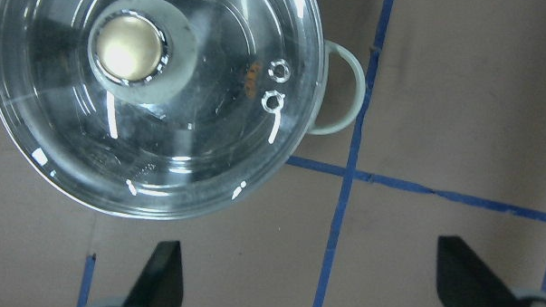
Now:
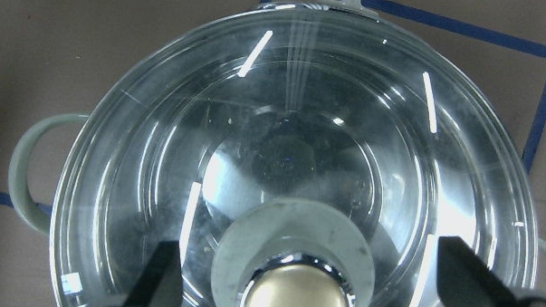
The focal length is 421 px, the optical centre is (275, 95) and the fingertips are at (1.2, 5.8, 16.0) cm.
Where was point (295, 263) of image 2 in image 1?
[132, 16]
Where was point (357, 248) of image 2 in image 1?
[183, 26]
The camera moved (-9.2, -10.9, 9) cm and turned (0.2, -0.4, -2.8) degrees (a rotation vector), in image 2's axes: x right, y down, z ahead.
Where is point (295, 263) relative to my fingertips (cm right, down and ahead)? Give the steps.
Same point in image 1: (132, 16)
Lens distortion: small
With the camera's turn undone = (132, 16) rotated by (-0.2, 0.4, 2.8) degrees = (139, 11)
Shift in y = 11 - 263 = -252 px
Pixels from centre = 11 - 95 = -84 px
Depth = (focal length × move down - pixels from centre × move ahead) / shift = (421 × (-10.9) - (-84) × 9) / (-252) = (-4588.9 - (-756)) / (-252) = -3832.9 / (-252) = 15.2 cm
Right of the camera = (x - centre x) × depth / focal length = (295 - 275) × 15.2 / 421 = 0.7 cm
Down from the camera = (y - centre y) × depth / focal length = (263 - 95) × 15.2 / 421 = 6.1 cm
From the fingertips = (right, down, depth) - fingertips = (0.7, 6.1, 15.2) - (1.2, 5.8, 16.0) = (-0.5, 0.3, -0.8) cm
Would closing now pinch that exact spot? yes
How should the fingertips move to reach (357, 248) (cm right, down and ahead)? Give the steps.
Same point in image 1: (183, 26)
Lens distortion: small
With the camera's turn undone = (183, 26) rotated by (-0.2, 0.4, 2.8) degrees = (190, 23)
Shift in y = 23 - 248 = -225 px
Pixels from centre = 23 - 95 = -72 px
Depth = (focal length × move down - pixels from centre × move ahead) / shift = (421 × (-10.9) - (-72) × 9) / (-225) = (-4588.9 - (-648)) / (-225) = -3940.9 / (-225) = 17.5 cm
Right of the camera = (x - centre x) × depth / focal length = (357 - 275) × 17.5 / 421 = 3.4 cm
Down from the camera = (y - centre y) × depth / focal length = (248 - 95) × 17.5 / 421 = 6.4 cm
From the fingertips = (right, down, depth) - fingertips = (3.4, 6.4, 17.5) - (1.2, 5.8, 16.0) = (2.2, 0.6, 1.5) cm
Would closing now pinch that exact spot? maybe
